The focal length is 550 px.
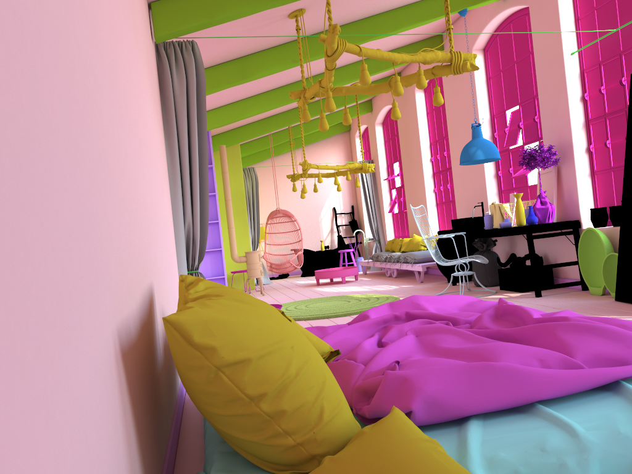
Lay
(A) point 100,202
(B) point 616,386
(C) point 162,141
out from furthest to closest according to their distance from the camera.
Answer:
(C) point 162,141 → (B) point 616,386 → (A) point 100,202

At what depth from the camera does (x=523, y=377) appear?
6.38 feet

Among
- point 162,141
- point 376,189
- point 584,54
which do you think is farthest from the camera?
point 376,189

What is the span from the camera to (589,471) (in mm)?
1625

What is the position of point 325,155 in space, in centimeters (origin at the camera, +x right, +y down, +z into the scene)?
(27, -243, 1518)

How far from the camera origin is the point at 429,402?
1.84 meters

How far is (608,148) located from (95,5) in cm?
587

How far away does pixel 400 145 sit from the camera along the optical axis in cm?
1159

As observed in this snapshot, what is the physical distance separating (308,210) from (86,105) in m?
13.7

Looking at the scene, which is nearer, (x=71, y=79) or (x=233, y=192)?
(x=71, y=79)

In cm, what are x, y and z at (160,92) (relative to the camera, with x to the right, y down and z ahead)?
(-134, -130, 471)

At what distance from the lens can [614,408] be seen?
1896 mm

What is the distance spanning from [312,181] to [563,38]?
30.5 ft

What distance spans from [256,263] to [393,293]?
296 cm

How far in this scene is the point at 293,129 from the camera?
1278 centimetres

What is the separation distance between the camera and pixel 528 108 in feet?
24.4

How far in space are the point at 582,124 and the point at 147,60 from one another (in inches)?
196

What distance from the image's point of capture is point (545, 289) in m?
6.16

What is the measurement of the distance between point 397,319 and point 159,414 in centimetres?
139

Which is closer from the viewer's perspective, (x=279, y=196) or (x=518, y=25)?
(x=518, y=25)

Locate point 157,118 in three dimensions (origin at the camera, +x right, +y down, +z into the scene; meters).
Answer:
(-1.15, -0.91, 3.97)

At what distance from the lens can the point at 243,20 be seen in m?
5.44

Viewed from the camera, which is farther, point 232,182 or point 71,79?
point 232,182
